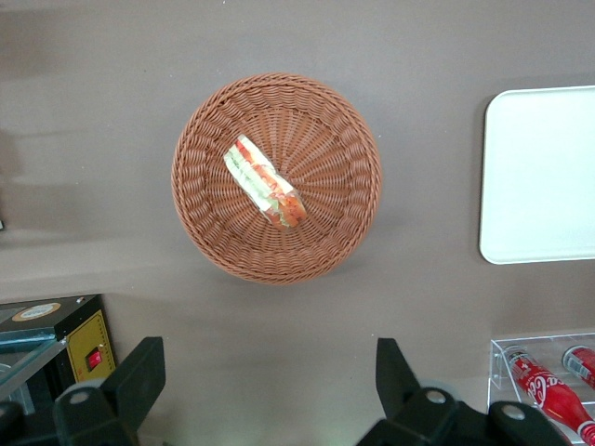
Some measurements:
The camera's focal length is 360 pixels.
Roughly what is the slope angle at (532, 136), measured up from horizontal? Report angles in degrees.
0 degrees.
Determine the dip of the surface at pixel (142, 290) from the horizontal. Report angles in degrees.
0 degrees.
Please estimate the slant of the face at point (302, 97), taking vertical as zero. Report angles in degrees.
44 degrees.
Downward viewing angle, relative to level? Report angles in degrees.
79 degrees.
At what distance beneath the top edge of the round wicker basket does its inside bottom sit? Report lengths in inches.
1.8 inches.
